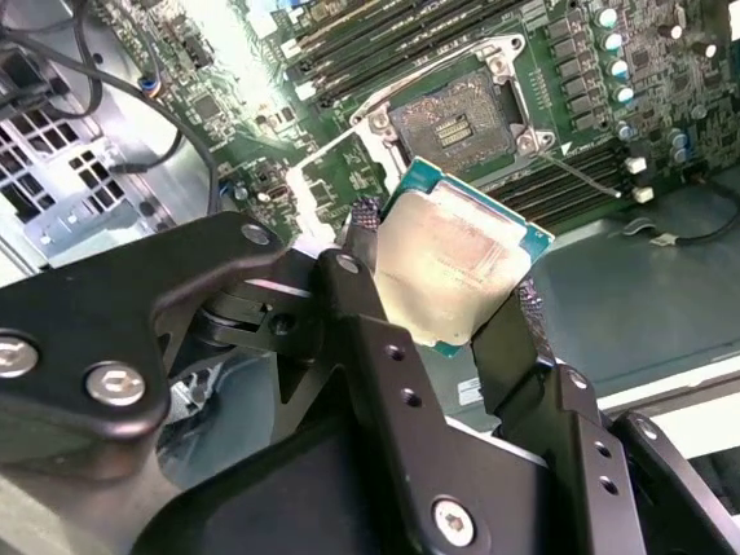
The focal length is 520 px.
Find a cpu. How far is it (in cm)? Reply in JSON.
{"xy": [459, 252], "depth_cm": 14.0}
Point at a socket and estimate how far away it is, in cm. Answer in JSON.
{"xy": [452, 119], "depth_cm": 28.9}
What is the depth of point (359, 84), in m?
0.278
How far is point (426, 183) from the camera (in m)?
0.136
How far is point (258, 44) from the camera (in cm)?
27.1
